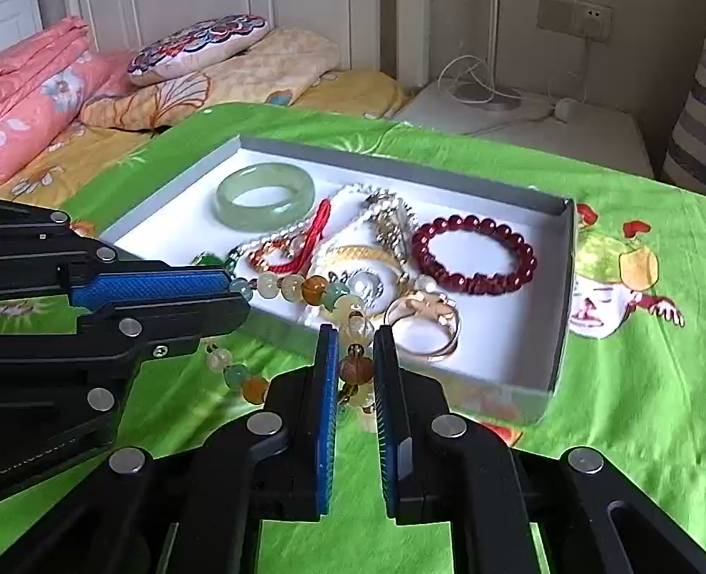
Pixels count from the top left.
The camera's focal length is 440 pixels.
What is the Euclidean distance between the surface at column 416, row 460 and the surface at column 605, row 446? (Unit: mm)
161
Check whether the surface at column 449, row 72 lies at a greater depth than the surface at column 416, row 460.
Yep
Report the point-to-point distance between the surface at column 110, row 488 and the surface at column 449, row 72. (Unit: mm)
1091
Along the viewing direction, how far away is the surface at column 482, row 12? (Unit: mm)
848
What depth would a depth sensor at the camera report for the surface at column 528, row 566? (Unit: mm)
48
